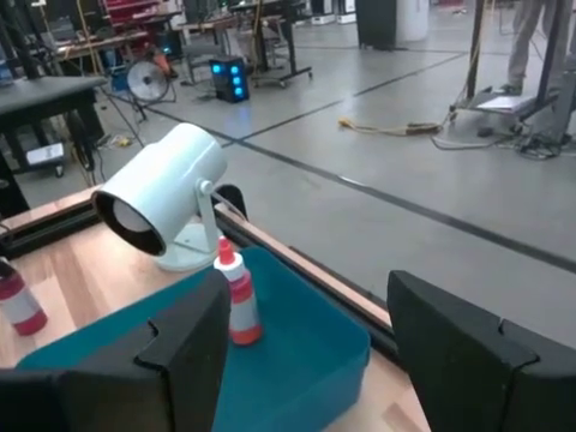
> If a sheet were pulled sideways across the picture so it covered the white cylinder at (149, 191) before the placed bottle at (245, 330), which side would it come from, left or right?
left
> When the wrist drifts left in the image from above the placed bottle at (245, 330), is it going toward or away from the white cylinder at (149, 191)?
toward
